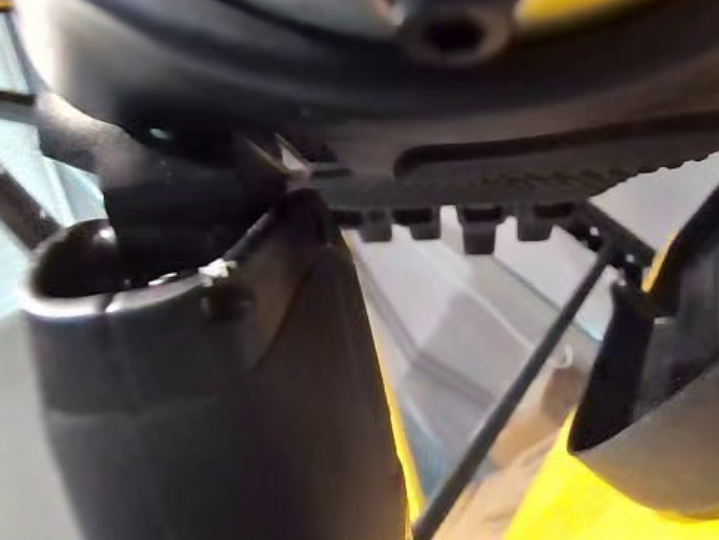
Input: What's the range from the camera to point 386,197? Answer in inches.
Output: 3.4
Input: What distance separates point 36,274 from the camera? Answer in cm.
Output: 6.3
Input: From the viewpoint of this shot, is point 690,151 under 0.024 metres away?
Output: no
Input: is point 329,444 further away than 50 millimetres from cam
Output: yes
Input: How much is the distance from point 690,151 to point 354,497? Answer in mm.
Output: 72
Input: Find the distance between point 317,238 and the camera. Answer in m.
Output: 0.070
